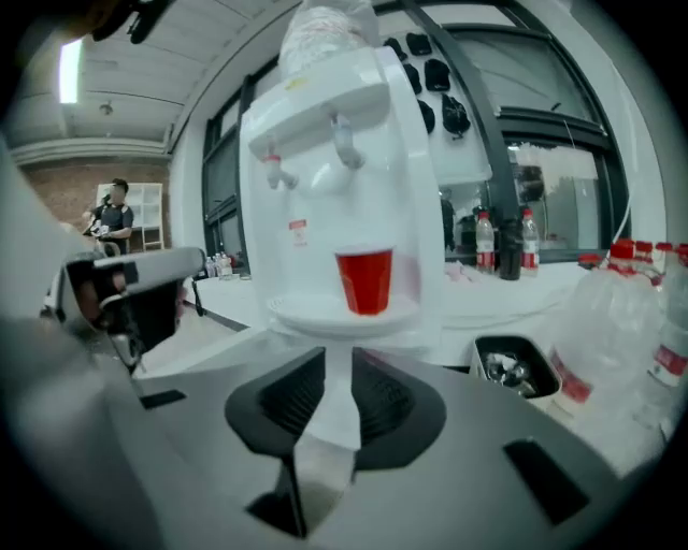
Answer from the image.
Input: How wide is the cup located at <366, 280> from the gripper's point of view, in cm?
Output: 5.0 centimetres.
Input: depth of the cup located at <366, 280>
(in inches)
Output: 6.3 inches.
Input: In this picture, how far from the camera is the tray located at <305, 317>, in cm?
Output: 19.7 centimetres.
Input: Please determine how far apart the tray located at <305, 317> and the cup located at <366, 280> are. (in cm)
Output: 9.3 centimetres.
